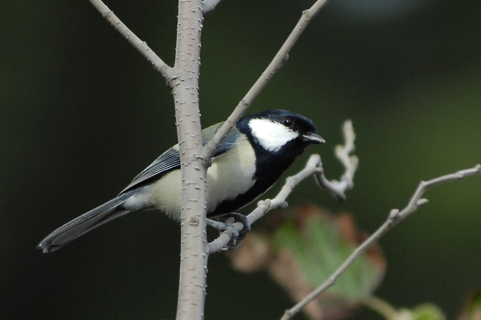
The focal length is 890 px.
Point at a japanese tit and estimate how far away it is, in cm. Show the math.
Location: (223, 176)
Endpoints: (39, 245), (314, 129)
Size in the image = √((314 - 39)² + (245 - 129)²) = 298 px
Real size ≈ 13.5 cm
Depth = focal length · real size / size in the image = 890 · 13.5 / 298 = 40.3 cm
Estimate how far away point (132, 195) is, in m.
0.410
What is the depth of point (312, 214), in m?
0.257
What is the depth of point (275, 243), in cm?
25.1
